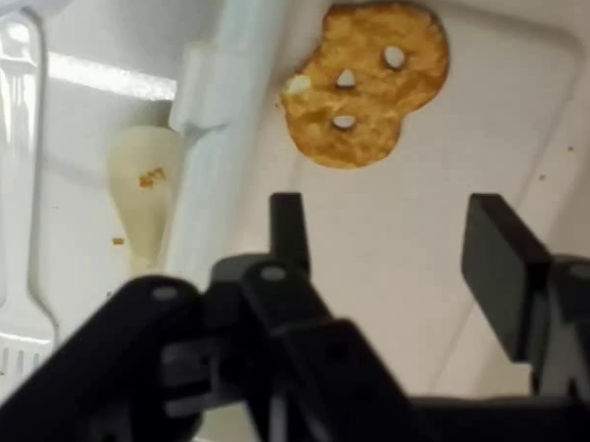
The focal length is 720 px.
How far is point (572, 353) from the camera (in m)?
0.099
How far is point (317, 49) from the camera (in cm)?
23.1
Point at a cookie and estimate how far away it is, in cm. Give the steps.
Position in the image: (373, 88)
Edge pixels: (317, 164), (412, 2)
Span in the image = sqrt((412 - 317)**2 + (164 - 2)**2) = 188 px
Physical span ~ 6.2 cm
Depth = focal length * physical span / span in the image = 720 * 6.2 / 188 = 23.7 cm
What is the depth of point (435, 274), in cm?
26.3
